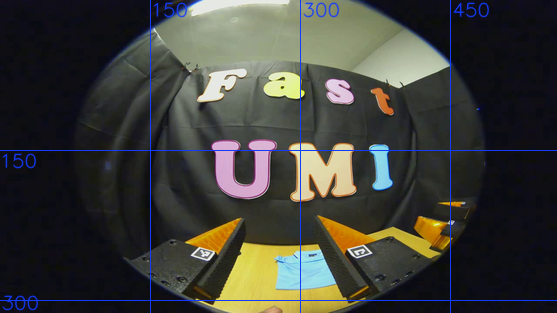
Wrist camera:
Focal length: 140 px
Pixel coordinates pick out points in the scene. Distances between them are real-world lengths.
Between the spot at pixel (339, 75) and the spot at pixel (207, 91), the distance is 0.88 metres.
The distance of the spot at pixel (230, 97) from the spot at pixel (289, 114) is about 0.35 metres.
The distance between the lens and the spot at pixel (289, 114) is 0.66 metres.
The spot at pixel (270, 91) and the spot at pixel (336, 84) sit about 0.42 metres from each other.
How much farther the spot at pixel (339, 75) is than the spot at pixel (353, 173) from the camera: 0.12 metres.
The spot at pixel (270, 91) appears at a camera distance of 0.69 metres.
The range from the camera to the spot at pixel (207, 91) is 0.70 metres.
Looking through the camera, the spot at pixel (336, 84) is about 0.70 metres away.
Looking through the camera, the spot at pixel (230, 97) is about 0.68 metres away.
